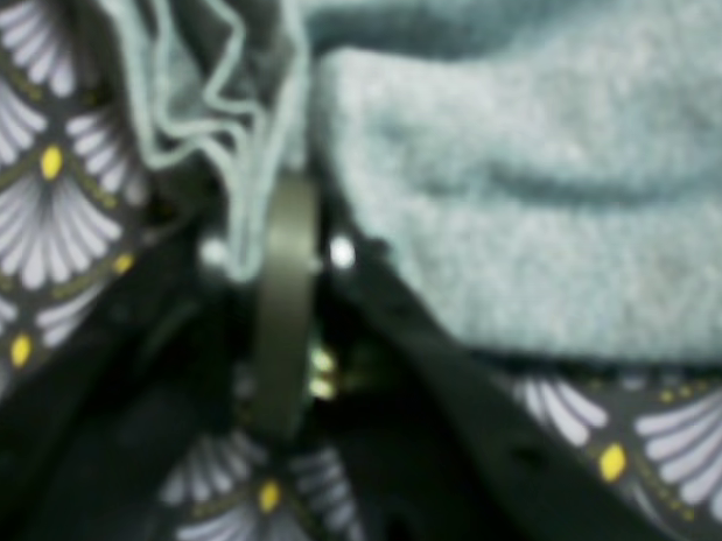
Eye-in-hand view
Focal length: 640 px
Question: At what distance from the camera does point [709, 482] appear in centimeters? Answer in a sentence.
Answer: The distance between the lens and point [709, 482] is 12.6 cm.

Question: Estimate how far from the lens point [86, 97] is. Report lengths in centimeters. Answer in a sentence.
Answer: The camera is separated from point [86, 97] by 11.9 cm.

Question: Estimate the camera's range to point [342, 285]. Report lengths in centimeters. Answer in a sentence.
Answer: In camera coordinates, point [342, 285] has a depth of 9.2 cm.

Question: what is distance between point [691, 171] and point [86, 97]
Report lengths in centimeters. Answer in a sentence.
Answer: The real-world distance between point [691, 171] and point [86, 97] is approximately 11.1 cm.

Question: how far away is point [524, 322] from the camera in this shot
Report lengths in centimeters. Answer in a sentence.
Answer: The picture puts point [524, 322] at a depth of 11.6 cm.

